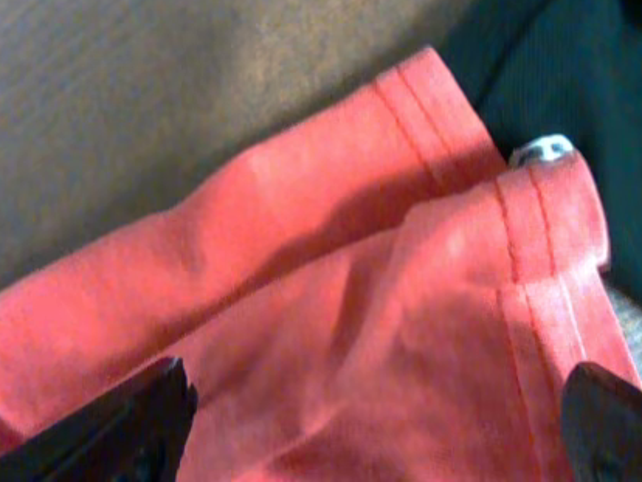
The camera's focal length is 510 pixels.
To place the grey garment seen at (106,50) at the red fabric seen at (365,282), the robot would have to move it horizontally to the right in the image.
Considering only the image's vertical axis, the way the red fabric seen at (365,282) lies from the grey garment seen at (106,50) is down.
